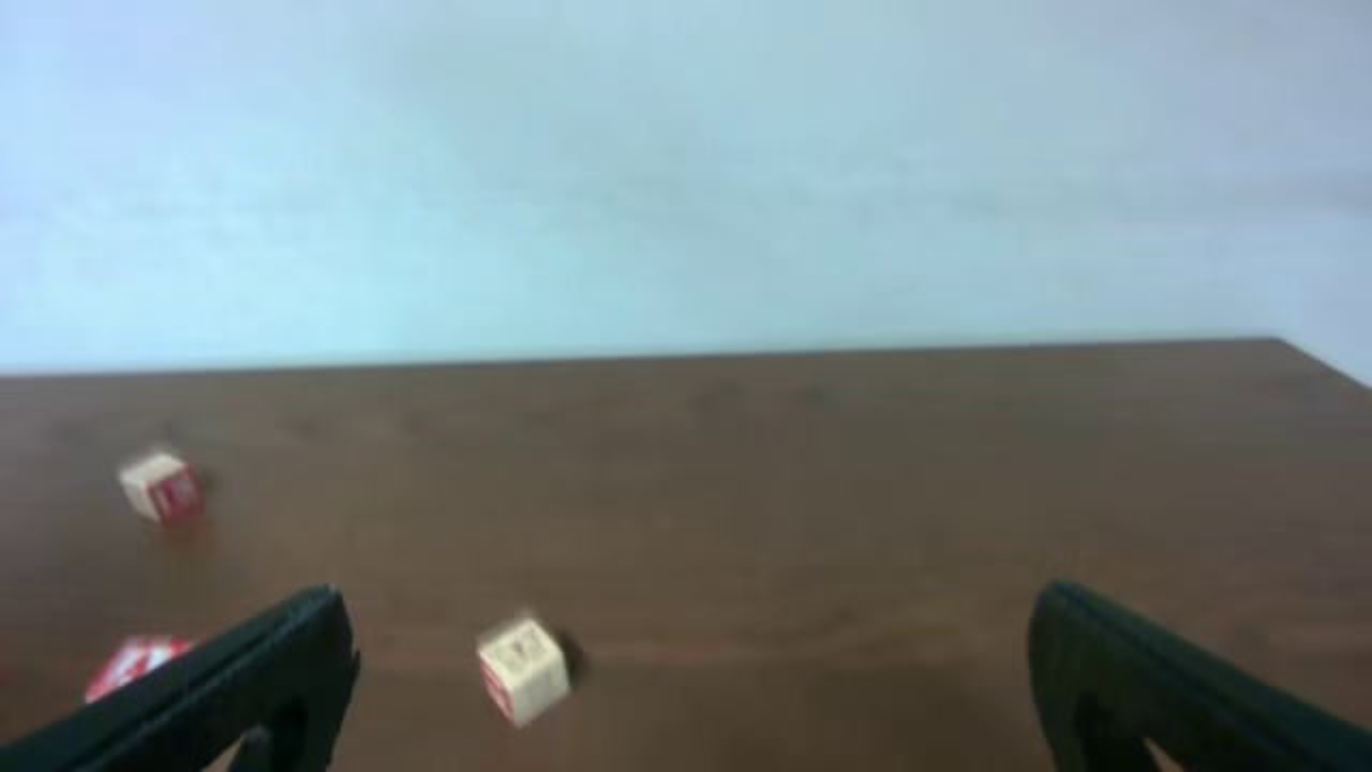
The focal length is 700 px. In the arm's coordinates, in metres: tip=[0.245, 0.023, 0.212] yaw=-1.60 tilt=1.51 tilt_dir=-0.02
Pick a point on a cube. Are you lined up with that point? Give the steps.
Cube: at (522, 657)
Where the gripper would land if lowered straight down: below the picture
Error right in the picture ≈ -0.086 m
Error up in the picture ≈ 0.157 m
Picture right, in the arm's axes = (cos(yaw), sin(yaw)) = (cos(-1.60), sin(-1.60)) = (-0.029, -1.000)
Picture up, in the arm's axes = (-sin(yaw), cos(yaw)) = (1.000, -0.029)
Move = error right × picture right + error up × picture up = -0.086 × (-0.029, -1.000) + 0.157 × (1.000, -0.029) = (0.159, 0.081) m
Goal = tip + move = (0.245, 0.023) + (0.159, 0.081) = (0.404, 0.104) m
Length of the move = √(0.159² + 0.081²) = 0.178 m
Lined up (within 0.02 m)? 0.178 ≥ 0.02, so no
